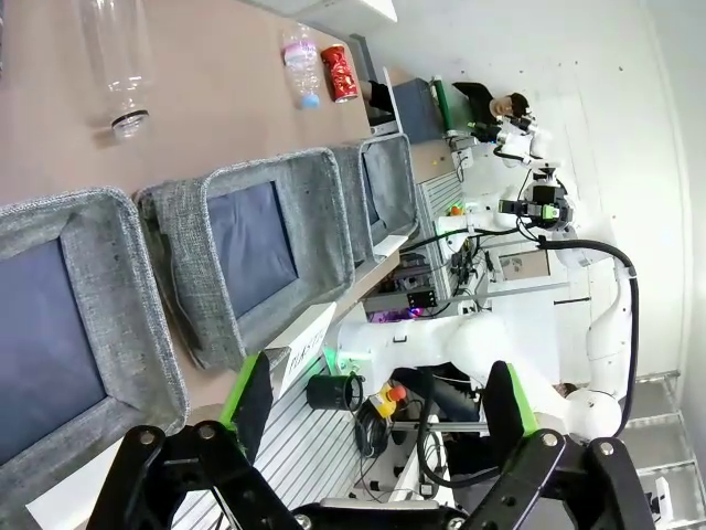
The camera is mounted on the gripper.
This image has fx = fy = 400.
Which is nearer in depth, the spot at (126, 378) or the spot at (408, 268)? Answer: the spot at (126, 378)
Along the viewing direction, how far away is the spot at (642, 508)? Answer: 0.06 meters
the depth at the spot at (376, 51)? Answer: 3.18 meters
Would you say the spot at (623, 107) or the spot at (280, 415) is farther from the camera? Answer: the spot at (623, 107)
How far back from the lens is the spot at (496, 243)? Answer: 2.70 meters
